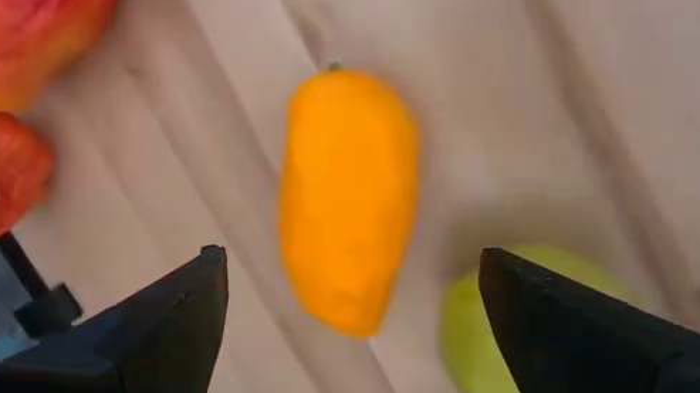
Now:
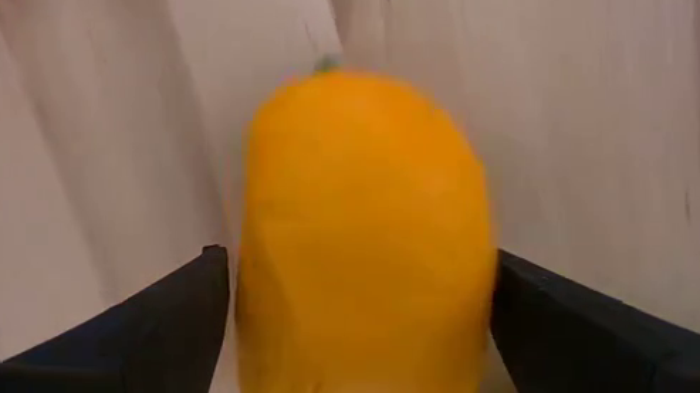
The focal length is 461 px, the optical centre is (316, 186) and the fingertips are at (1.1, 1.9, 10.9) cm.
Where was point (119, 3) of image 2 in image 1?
[199, 73]
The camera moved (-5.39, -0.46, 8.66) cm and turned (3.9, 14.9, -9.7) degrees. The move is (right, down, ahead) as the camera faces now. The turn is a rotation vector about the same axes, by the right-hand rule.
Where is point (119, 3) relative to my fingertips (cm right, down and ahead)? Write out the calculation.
Same point in image 1: (199, 73)
Lens distortion: small
With the camera's turn undone = (199, 73) rotated by (-3.9, -14.9, 9.7) degrees = (84, 66)
Shift in y = 66 - 3 = 63 px
Pixels from centre = 66 - 186 = -120 px
Depth = (focal length * move down - pixels from centre * move ahead) / shift = (461 * (-0.46) - (-120) * 8.66) / 63 = (-212.06 - (-1039.2)) / 63 = 827.14 / 63 = 13.1 cm
Right of the camera = (x - centre x) * depth / focal length = (119 - 316) * 13.1 / 461 = -5.6 cm
Down from the camera = (y - centre y) * depth / focal length = (3 - 186) * 13.1 / 461 = -5.2 cm
From the fingertips = (right, down, depth) - fingertips = (-5.6, -5.2, 13.1) - (1.1, 1.9, 10.9) = (-6.7, -7.1, 2.2) cm
Is that point where the fingertips would close? no
